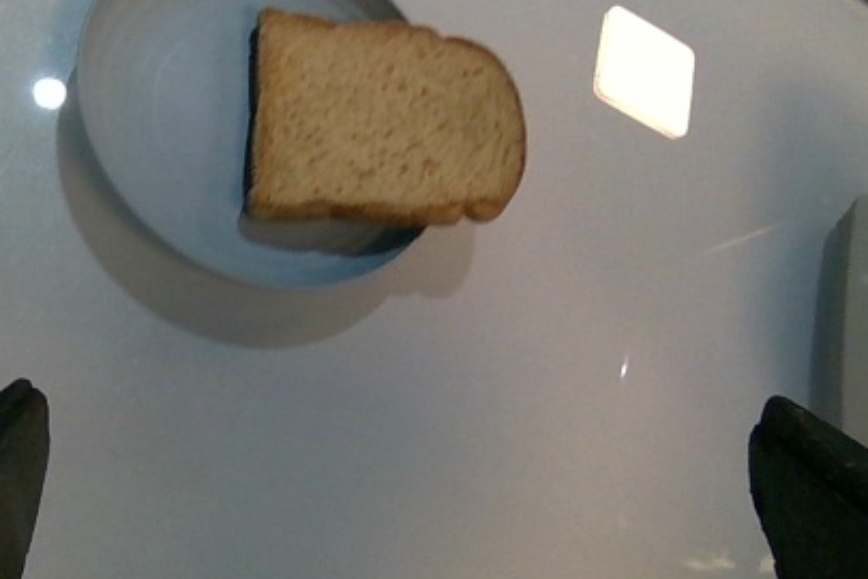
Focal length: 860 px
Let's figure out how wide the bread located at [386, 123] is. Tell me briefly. 13.8 cm, roughly.
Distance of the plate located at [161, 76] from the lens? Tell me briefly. Around 41.6 cm.
